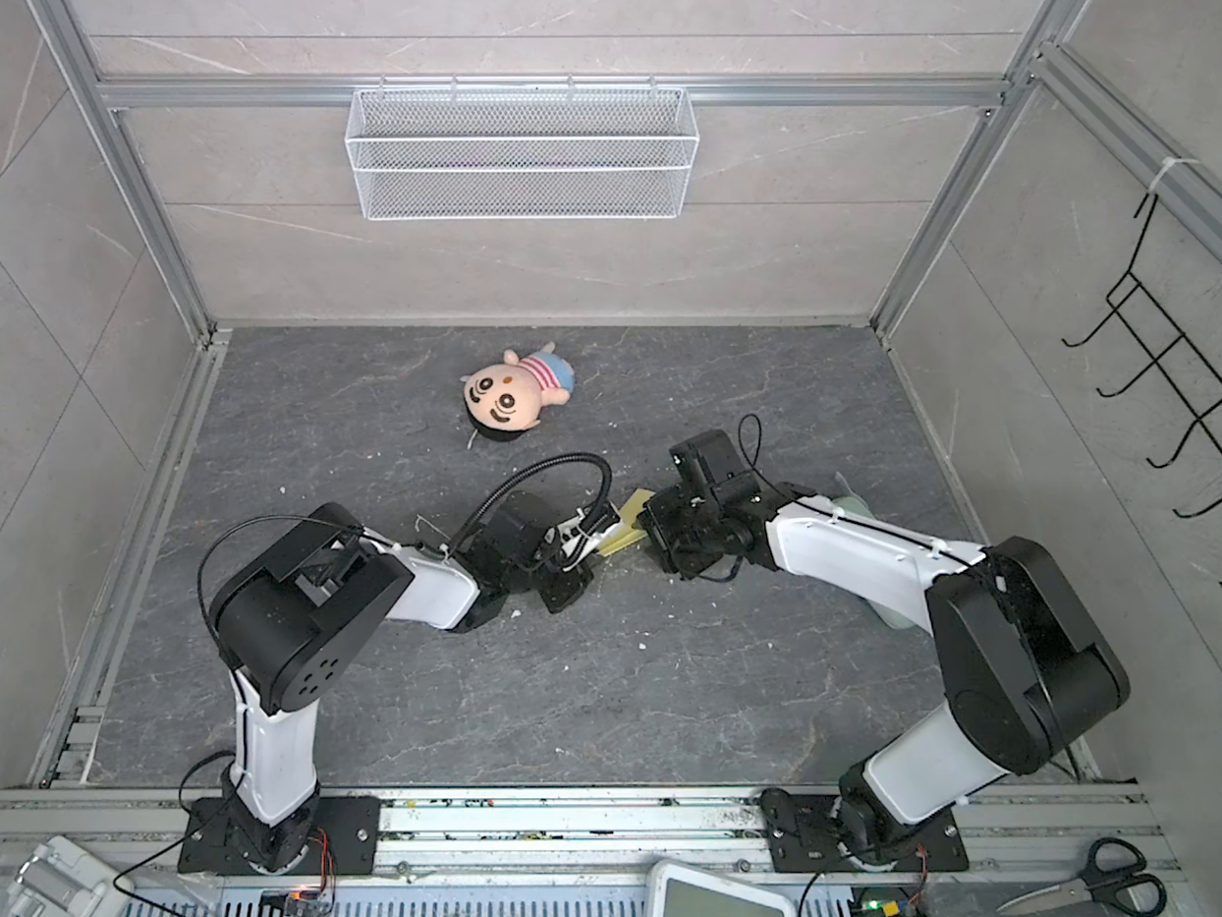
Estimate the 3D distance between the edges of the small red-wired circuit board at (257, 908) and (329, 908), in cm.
8.9
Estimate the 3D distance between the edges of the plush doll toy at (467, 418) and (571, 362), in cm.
18.3
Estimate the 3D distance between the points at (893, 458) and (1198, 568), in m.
0.377
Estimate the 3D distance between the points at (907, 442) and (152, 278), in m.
1.200
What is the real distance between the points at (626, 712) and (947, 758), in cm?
35.9
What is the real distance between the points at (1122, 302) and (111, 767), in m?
1.231
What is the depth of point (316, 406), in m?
1.117
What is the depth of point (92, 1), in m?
0.869
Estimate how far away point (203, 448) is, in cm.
107.4
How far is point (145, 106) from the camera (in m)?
0.973
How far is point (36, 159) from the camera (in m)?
0.861
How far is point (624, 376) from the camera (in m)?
1.164
